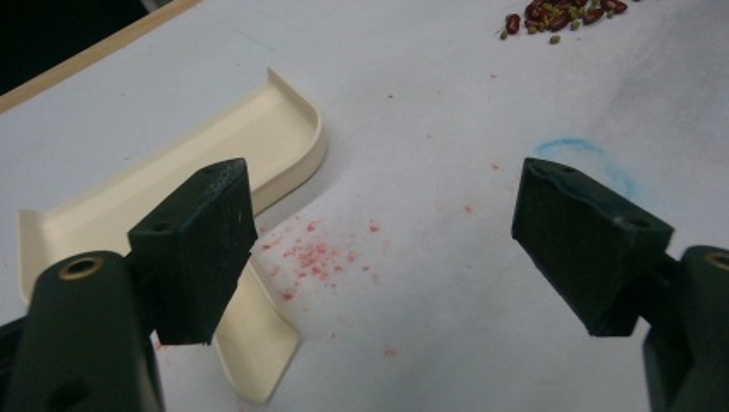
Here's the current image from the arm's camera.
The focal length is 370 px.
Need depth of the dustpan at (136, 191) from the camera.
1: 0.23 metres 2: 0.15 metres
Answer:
1
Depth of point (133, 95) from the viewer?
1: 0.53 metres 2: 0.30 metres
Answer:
2
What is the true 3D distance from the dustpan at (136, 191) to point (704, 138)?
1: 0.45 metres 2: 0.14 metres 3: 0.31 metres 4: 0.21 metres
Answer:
3
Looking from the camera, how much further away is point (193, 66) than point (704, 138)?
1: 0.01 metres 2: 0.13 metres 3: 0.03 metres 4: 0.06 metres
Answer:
2
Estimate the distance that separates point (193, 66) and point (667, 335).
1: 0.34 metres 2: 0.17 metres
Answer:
1
